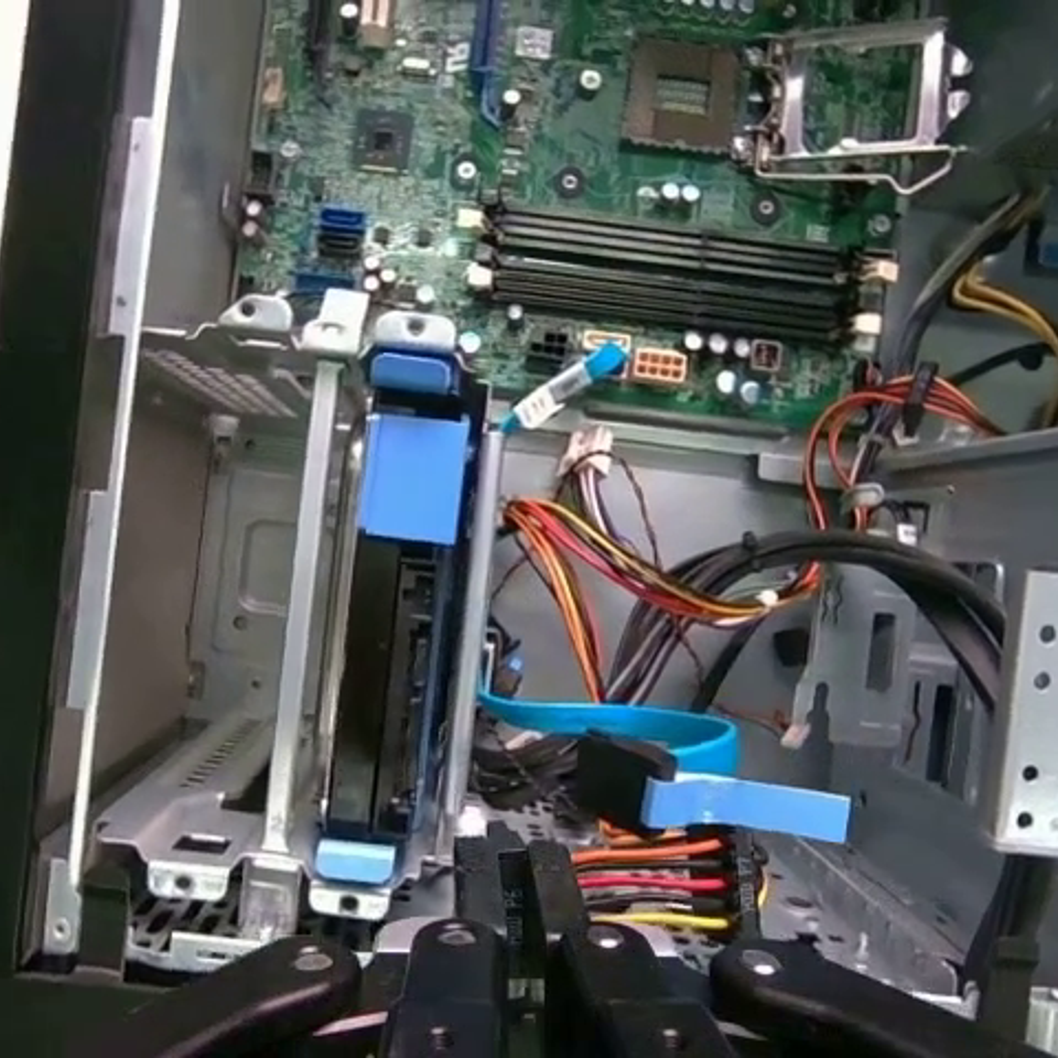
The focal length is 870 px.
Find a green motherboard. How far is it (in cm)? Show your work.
Position in the image: (631, 135)
Opposite edges: (248, 190), (896, 216)
Apparent size = √((896 - 248)² + (216 - 190)²) = 649 px
True size ≈ 24.5 cm
Depth = focal length × true size / apparent size = 870 × 24.5 / 649 = 32.8 cm
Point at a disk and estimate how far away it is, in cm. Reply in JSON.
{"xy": [378, 704], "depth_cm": 19.2}
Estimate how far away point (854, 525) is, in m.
0.32
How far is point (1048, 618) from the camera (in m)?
0.18
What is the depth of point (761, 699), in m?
0.35
